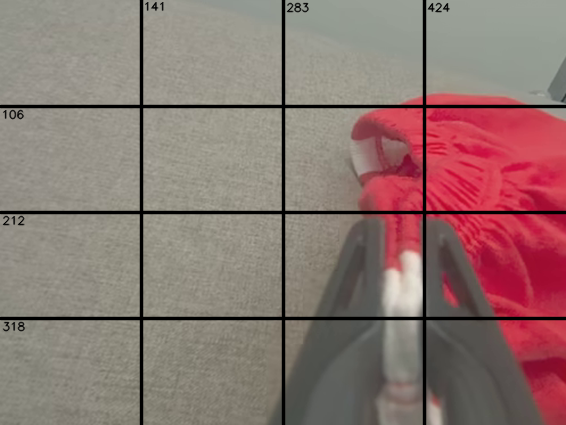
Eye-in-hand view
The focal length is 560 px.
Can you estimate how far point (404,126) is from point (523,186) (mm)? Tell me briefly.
The 3D distance between point (523,186) and point (404,126) comes to 57 mm.

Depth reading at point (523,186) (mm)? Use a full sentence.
The distance between the camera and point (523,186) comes out to 198 mm.

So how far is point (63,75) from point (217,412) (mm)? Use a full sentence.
A straight line from point (63,75) to point (217,412) would be 185 mm long.

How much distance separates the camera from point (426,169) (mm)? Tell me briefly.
The range from the camera to point (426,169) is 206 mm.

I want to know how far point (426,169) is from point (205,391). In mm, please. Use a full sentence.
The segment joining point (426,169) and point (205,391) has a length of 107 mm.

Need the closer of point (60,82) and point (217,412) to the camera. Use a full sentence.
Out of point (60,82) and point (217,412), closest to the camera is point (217,412).

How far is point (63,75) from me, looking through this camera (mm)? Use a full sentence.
Relative to the camera, point (63,75) sits at a depth of 287 mm.

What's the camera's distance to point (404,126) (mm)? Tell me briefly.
The camera depth at point (404,126) is 231 mm.

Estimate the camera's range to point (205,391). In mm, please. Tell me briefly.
The camera is separated from point (205,391) by 180 mm.

